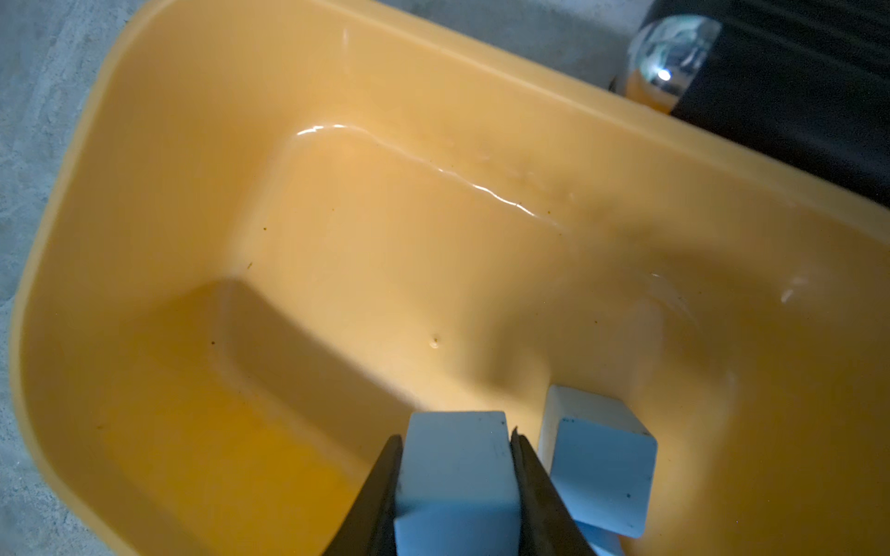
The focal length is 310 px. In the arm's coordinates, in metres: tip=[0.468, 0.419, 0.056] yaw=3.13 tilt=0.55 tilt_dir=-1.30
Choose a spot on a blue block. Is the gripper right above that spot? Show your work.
Blue block: at (459, 510)
Spot straight below the gripper: (454, 452)
Offset right in the picture ≈ 0.007 m
Offset up in the picture ≈ 0.003 m
Picture right, in the arm's axes = (cos(yaw), sin(yaw)) = (cos(3.13), sin(3.13)) = (-1.000, 0.012)
Picture up, in the arm's axes = (-sin(yaw), cos(yaw)) = (-0.012, -1.000)
Move = offset right × picture right + offset up × picture up = 0.007 × (-1.000, 0.012) + 0.003 × (-0.012, -1.000) = (-0.007, -0.003) m
New position = tip + move = (0.468, 0.419) + (-0.007, -0.003) = (0.461, 0.416) m
Distance to move = √((-0.007)² + (-0.003)²) = 0.008 m
Lined up (within 0.02 m)? 0.008 < 0.02, so yes
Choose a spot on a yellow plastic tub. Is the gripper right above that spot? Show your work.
Yellow plastic tub: at (363, 224)
Spot straight below the gripper: (454, 452)
Offset right in the picture ≈ -0.049 m
Offset up in the picture ≈ 0.074 m
Picture right, in the arm's axes = (cos(yaw), sin(yaw)) = (cos(3.13), sin(3.13)) = (-1.000, 0.012)
Picture up, in the arm's axes = (-sin(yaw), cos(yaw)) = (-0.012, -1.000)
Move = offset right × picture right + offset up × picture up = -0.049 × (-1.000, 0.012) + 0.074 × (-0.012, -1.000) = (0.048, -0.075) m
New position = tip + move = (0.468, 0.419) + (0.048, -0.075) = (0.516, 0.344) m
Distance to move = √(0.048² + (-0.075)²) = 0.089 m
Lined up (within 0.02 m)? 0.089 ≥ 0.02, so no
